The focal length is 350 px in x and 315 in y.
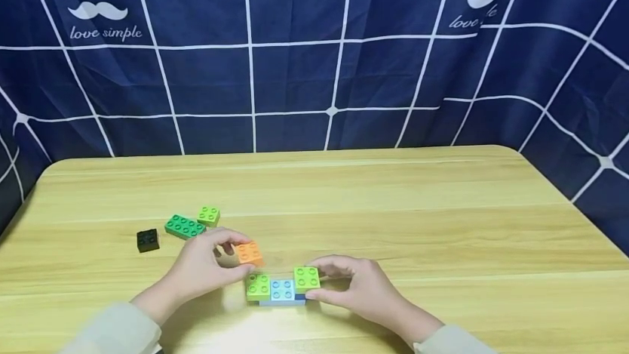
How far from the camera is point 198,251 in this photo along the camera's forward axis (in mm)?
434

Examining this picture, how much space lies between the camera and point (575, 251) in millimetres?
657

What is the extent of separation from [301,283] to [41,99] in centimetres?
58.0

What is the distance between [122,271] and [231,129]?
34.6 cm

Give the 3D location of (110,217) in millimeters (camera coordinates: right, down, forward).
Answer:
(-348, 79, 567)

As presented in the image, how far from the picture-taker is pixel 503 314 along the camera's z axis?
21.09 inches

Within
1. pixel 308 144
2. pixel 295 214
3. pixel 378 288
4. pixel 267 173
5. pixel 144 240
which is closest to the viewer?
pixel 378 288

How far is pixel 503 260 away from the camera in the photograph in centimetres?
62.1

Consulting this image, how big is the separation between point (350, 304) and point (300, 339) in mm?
85

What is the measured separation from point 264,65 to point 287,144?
21.8 centimetres

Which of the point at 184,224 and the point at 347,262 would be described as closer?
the point at 347,262

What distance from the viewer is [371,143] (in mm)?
784

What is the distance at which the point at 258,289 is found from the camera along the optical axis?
1.573 ft

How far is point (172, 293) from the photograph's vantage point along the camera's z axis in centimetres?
40.0

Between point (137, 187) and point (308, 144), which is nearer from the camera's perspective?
point (137, 187)

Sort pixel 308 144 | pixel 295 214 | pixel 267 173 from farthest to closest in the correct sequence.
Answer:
1. pixel 308 144
2. pixel 267 173
3. pixel 295 214

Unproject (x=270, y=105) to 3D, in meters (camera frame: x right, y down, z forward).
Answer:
(-0.084, -0.151, 0.655)

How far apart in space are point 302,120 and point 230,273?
378mm

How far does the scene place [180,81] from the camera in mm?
585

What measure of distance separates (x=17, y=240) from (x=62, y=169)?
0.193 meters

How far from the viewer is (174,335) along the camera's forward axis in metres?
0.460

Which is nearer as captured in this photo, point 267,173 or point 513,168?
point 267,173

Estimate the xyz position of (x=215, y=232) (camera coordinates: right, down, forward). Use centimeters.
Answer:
(-13.2, 8.1, 46.2)
